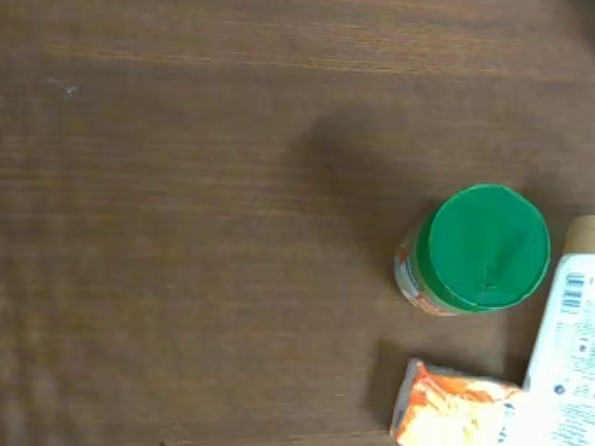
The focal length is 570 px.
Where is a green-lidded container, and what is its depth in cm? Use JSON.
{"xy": [472, 254], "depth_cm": 29.1}
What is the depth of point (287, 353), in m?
0.360
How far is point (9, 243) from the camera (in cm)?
34.9
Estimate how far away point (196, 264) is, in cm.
36.0
